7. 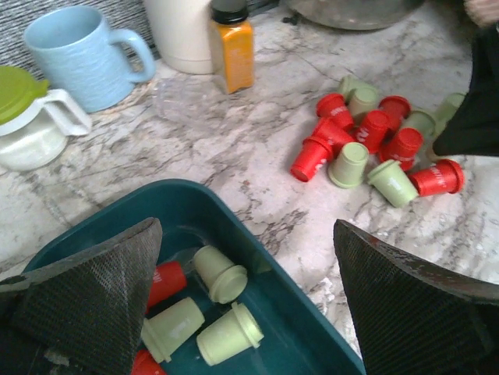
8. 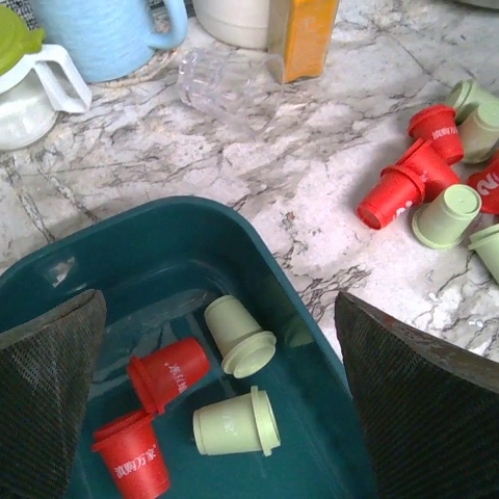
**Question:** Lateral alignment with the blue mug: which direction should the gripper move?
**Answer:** left

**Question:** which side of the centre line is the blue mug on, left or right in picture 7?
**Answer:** left

